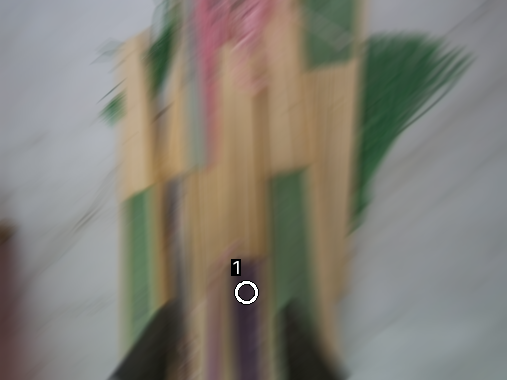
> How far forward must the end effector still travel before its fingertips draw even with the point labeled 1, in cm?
1.3 centimetres.
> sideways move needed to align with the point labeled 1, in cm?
0.9 centimetres to the right.
